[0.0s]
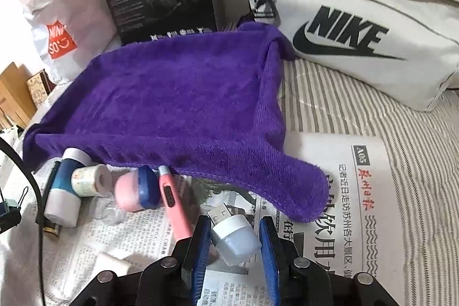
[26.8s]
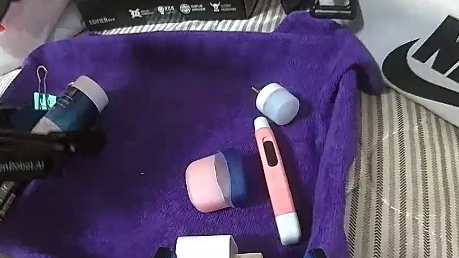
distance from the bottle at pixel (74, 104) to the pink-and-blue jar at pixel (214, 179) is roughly 14.0 centimeters
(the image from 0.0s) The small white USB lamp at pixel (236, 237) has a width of 2.2 centimeters.
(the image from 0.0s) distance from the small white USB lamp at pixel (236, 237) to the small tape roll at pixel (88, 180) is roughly 14.2 centimeters
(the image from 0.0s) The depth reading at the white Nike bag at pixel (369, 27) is 15.7 centimeters.
